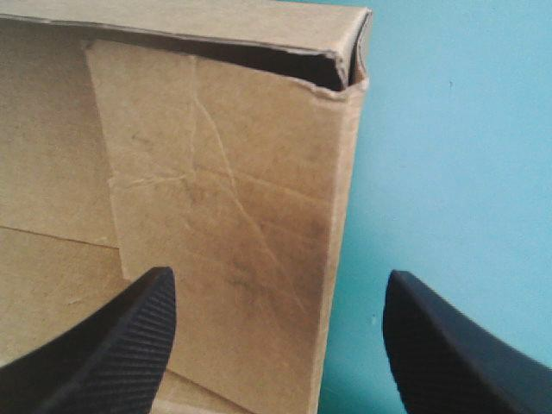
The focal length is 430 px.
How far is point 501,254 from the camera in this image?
27.9 centimetres

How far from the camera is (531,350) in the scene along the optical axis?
0.27 m

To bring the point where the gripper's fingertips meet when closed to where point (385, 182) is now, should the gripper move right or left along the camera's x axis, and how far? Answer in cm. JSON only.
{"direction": "right", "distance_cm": 7.5}

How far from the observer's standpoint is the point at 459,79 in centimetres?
29.3

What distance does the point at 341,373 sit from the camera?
28.6 cm

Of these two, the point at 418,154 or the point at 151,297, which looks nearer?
the point at 151,297

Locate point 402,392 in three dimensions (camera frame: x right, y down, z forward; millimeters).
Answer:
(32, 51, 108)

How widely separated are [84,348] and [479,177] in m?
0.27

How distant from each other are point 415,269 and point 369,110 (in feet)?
0.37

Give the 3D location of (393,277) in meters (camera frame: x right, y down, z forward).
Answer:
(0.032, 0.024, 0.115)

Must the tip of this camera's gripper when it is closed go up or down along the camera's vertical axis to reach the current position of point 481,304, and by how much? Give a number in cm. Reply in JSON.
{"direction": "down", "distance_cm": 4.4}

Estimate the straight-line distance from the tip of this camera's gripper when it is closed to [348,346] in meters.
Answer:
0.19

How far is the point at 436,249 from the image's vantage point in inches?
11.23

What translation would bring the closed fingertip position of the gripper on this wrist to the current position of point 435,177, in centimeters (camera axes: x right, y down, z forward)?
(10.7, -3.9, 16.7)

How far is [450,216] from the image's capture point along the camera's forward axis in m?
0.29

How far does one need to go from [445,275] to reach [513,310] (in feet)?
0.15

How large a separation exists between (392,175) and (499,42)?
11.4cm

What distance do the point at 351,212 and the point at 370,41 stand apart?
12.2 centimetres

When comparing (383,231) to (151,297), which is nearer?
(151,297)

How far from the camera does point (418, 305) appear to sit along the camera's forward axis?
97 mm

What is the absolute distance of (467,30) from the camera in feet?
0.97

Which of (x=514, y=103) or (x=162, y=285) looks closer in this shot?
(x=162, y=285)

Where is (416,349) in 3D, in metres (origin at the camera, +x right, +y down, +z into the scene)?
(0.032, 0.037, 0.098)

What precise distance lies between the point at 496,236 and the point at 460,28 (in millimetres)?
144

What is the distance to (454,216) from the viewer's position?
286 mm
